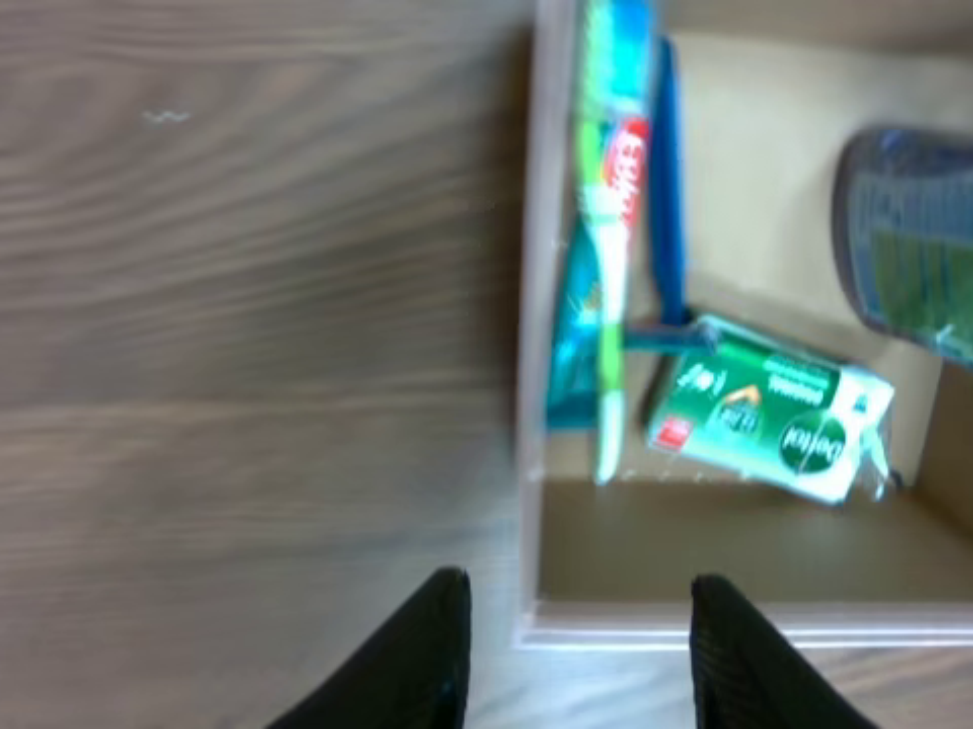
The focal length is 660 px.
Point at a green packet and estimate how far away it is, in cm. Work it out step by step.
Position in the image: (771, 412)
Edges: (668, 376), (886, 447)
Size in pixels = sqrt((886 - 668)^2 + (447 - 376)^2) = 229 px
Physical size ≈ 9.4 cm
Depth = focal length * physical size / size in pixels = 660 * 9.4 / 229 = 27.1 cm
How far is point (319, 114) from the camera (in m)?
0.237
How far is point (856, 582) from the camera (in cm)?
22.8
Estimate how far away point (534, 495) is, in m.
0.179
